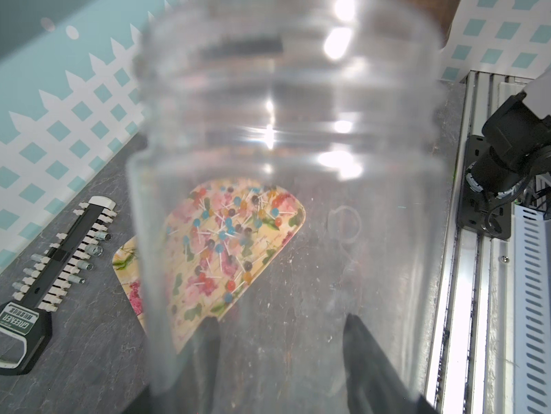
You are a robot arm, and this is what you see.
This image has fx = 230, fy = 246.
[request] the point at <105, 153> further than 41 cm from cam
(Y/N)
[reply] Y
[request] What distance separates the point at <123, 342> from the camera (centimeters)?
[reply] 36.0 cm
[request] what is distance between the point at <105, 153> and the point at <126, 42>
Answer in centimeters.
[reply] 25.3 cm
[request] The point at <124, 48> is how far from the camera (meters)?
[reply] 0.547 m
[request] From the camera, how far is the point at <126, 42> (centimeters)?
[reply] 54.7 cm
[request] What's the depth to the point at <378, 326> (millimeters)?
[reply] 232 mm
